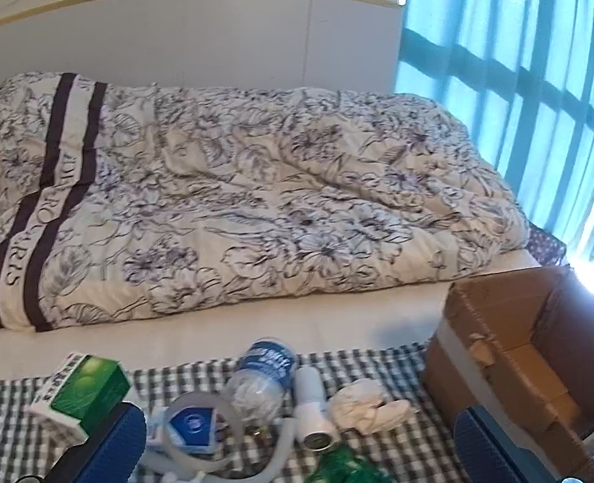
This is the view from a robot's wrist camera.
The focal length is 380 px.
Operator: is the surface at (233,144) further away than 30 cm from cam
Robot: yes
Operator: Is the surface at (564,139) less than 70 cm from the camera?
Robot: no
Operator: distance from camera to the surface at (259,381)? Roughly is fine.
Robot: Somewhere near 35 cm.
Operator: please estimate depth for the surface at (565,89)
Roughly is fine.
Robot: Looks like 143 cm.
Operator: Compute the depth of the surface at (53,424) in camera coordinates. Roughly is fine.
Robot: Depth: 27 cm.
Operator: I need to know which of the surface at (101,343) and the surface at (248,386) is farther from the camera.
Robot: The surface at (101,343) is more distant.
